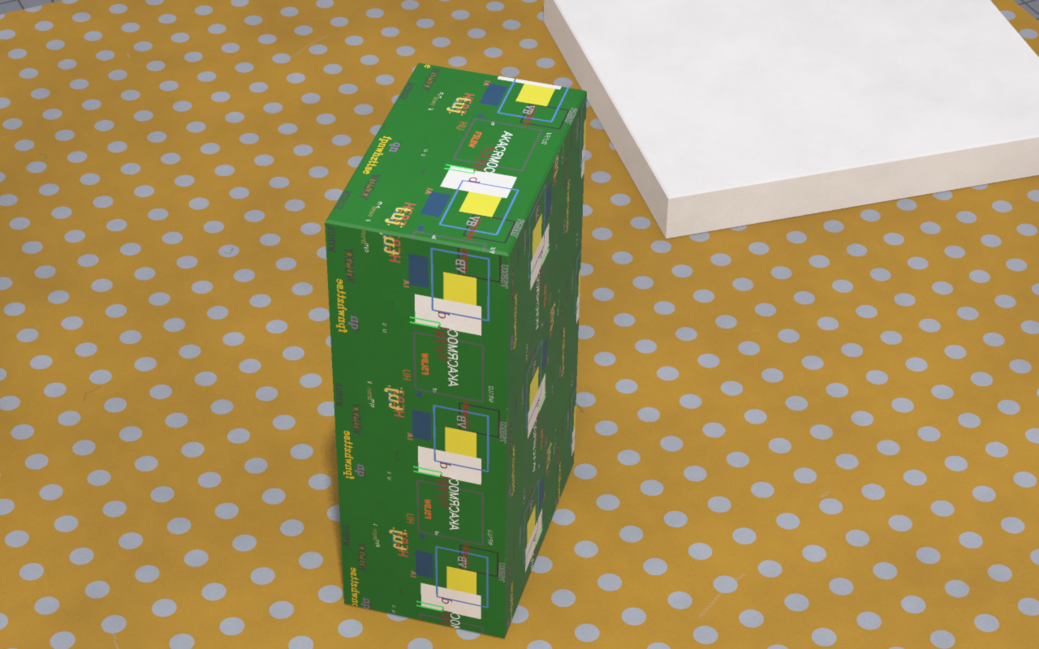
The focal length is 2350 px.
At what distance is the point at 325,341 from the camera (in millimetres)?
948

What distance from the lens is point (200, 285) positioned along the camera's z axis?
38.40 inches

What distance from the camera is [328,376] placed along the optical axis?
0.931 metres

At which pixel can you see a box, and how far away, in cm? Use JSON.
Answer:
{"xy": [456, 343], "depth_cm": 74.3}

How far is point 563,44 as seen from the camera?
1.108 m

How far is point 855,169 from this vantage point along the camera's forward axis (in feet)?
3.312

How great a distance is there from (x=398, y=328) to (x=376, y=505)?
3.19 inches

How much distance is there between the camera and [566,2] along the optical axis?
3.637 ft

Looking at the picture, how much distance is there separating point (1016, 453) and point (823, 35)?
268 millimetres

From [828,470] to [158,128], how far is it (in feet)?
1.179

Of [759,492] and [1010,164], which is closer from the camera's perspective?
[759,492]

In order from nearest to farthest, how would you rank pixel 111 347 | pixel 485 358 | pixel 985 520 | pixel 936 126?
pixel 485 358 → pixel 985 520 → pixel 111 347 → pixel 936 126

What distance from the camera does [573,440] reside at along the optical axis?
883 mm

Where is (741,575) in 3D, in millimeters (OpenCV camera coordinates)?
(80, 91, 849)

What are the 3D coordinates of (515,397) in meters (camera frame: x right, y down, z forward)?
(-0.001, 0.024, 0.764)

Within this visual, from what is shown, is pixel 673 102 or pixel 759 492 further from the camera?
pixel 673 102

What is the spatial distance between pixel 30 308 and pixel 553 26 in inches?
11.81

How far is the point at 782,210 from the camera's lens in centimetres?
101.2
